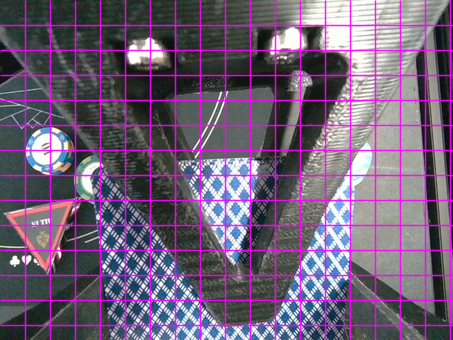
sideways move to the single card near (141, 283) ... 2.2 cm to the left
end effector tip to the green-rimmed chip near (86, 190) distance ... 18.0 cm
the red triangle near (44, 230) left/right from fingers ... 16.0 cm to the left
